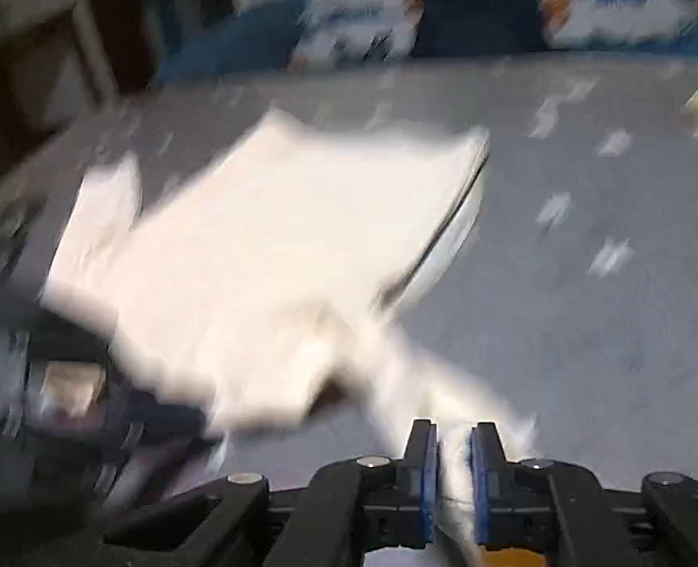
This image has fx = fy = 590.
### Less than 200 mm between the lens and the spot at pixel <612, 360>? (Y/N)
N

### depth of the spot at pixel <583, 44>
Answer in mm. Just the number.
1605

### Is the spot at pixel <577, 75> or the spot at pixel <351, 313> the nearer one?
spot at pixel <351, 313>

### Straight-line distance, the spot at pixel <32, 67> to the spot at pixel <351, 313>? Answer in mm. Just the number.
3116

### Along the viewing direction, how far away is the spot at pixel <654, 170>? Answer in mm. Just the number.
430

### Where along the depth axis is the spot at pixel <32, 67>, counting from the camera? Answer in mm. Just the number.
2683

### what's the real distance the spot at pixel <654, 170> to the spot at pixel <660, 126>
Answer in mm. Just the number.
89

